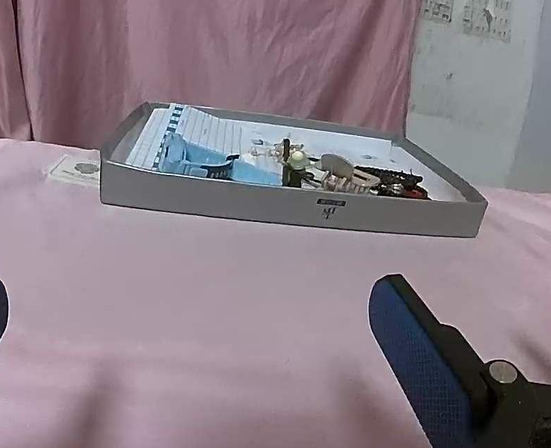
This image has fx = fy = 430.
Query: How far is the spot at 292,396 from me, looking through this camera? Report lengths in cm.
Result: 18.7
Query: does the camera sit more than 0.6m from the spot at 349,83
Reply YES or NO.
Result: YES
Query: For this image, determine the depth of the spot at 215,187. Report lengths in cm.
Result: 31.9
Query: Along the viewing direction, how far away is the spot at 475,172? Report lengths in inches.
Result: 47.5
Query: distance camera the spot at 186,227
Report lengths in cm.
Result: 31.3
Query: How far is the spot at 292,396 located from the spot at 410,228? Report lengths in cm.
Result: 21.9
